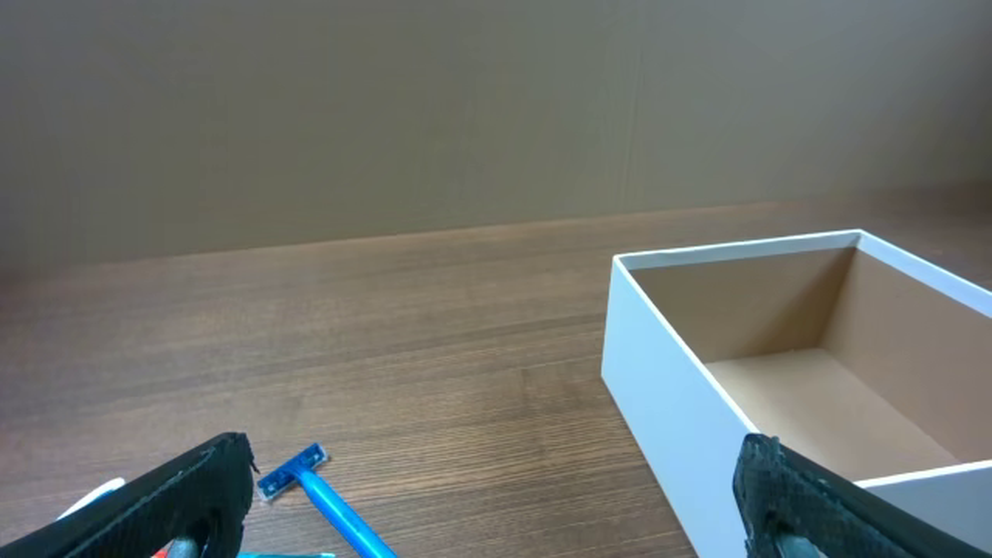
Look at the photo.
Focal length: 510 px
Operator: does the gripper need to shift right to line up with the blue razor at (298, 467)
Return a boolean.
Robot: False
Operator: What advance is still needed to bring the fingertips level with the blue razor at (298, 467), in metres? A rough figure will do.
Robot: Roughly 0.15 m
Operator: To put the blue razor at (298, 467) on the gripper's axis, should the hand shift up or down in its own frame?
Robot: Down
